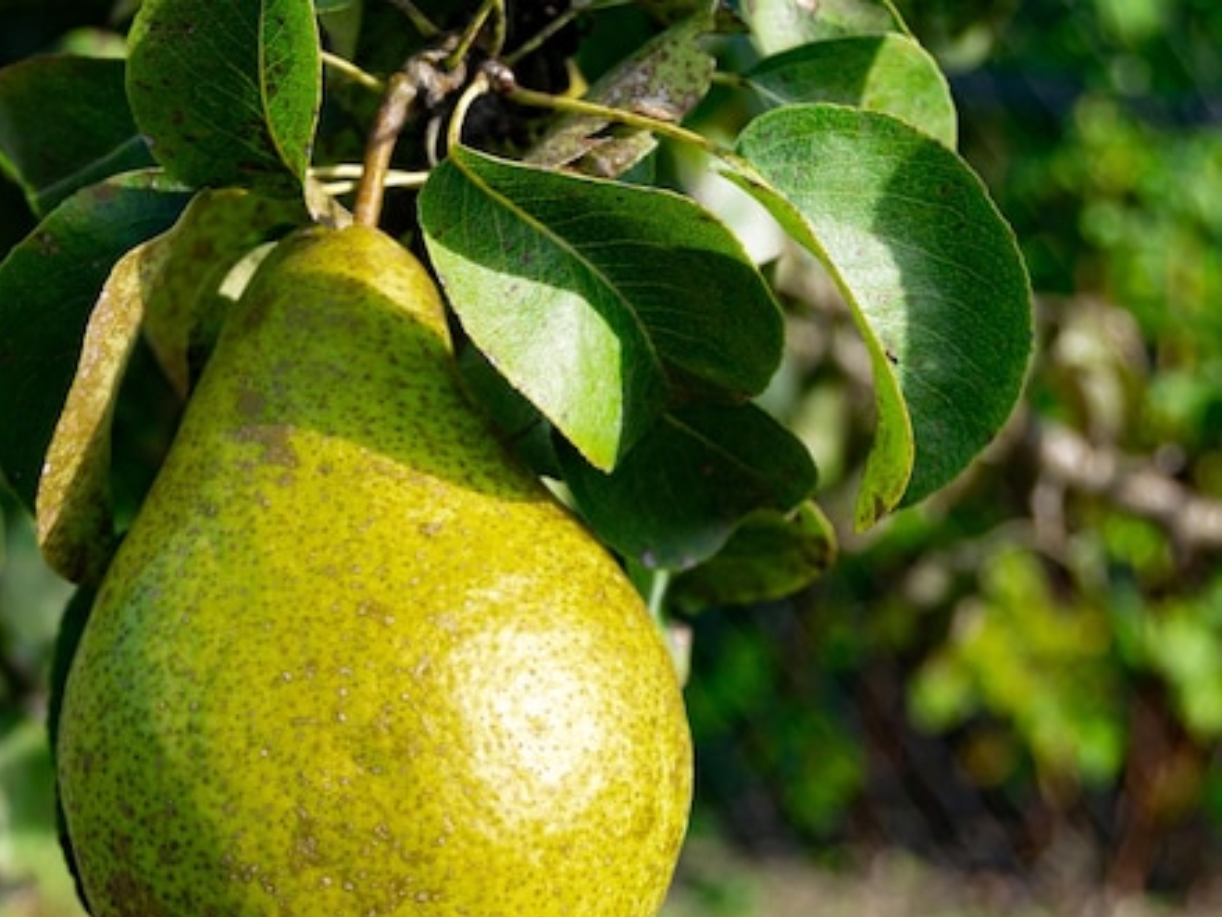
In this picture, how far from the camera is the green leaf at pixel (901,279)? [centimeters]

39 cm.

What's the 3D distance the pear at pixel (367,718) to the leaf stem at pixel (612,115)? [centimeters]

8 cm.

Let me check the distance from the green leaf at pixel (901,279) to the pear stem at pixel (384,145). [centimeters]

7 cm.

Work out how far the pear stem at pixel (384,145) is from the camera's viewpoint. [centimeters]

40 cm.

